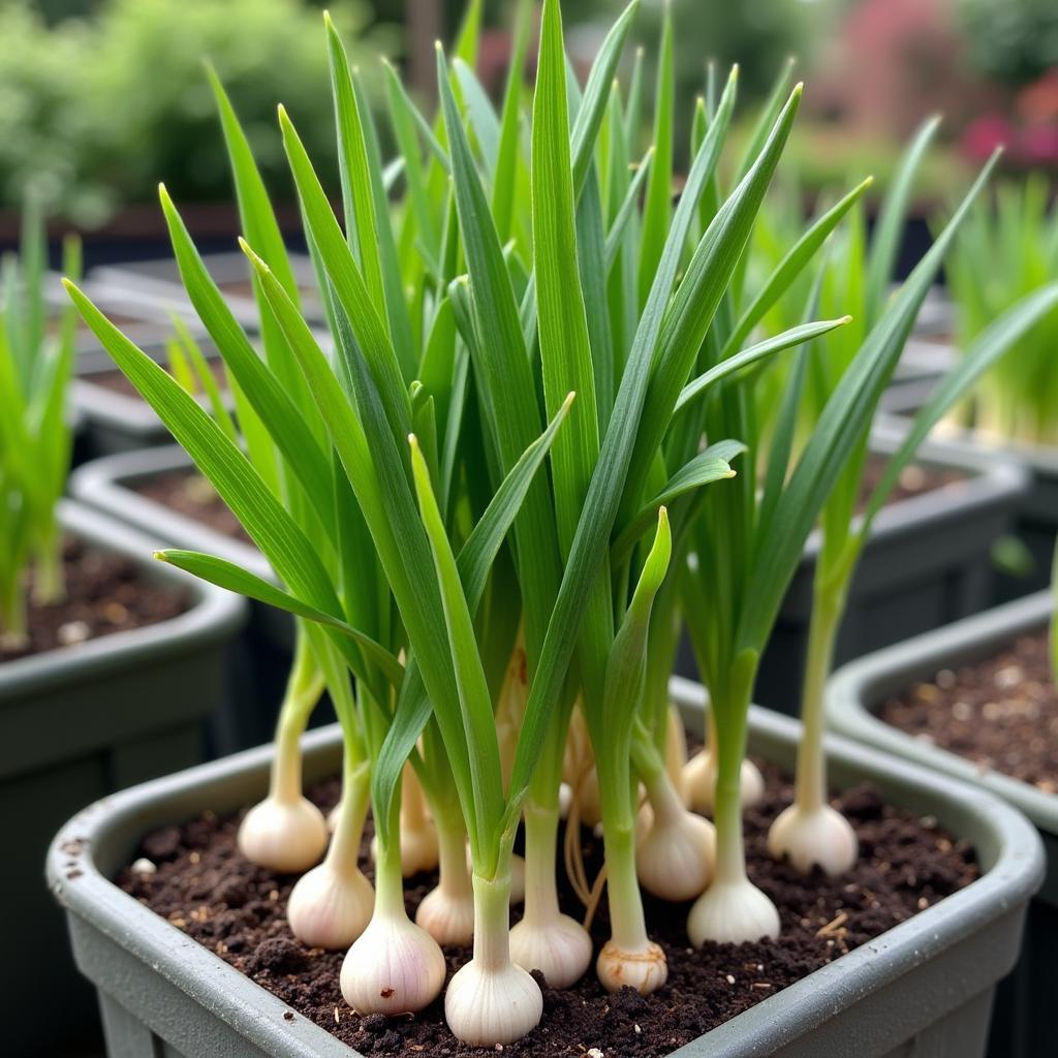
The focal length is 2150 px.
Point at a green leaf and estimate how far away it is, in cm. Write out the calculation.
Position in the image: (466, 678)
Edges: (411, 437), (494, 872)
Apparent size = sqrt((494 - 411)^2 + (872 - 437)^2) = 443 px
Real size: about 14.9 cm
Depth = focal length * real size / apparent size = 2150 * 14.9 / 443 = 72.3 cm
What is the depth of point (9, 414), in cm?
104.9
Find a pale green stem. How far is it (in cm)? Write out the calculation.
Position in the image: (813, 701)
Edges: (805, 810), (827, 588)
Apparent size = sqrt((827 - 805)^2 + (810 - 588)^2) = 223 px
Real size: about 8.8 cm
Depth = focal length * real size / apparent size = 2150 * 8.8 / 223 = 84.8 cm
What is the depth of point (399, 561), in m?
0.727
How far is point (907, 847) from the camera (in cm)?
85.1
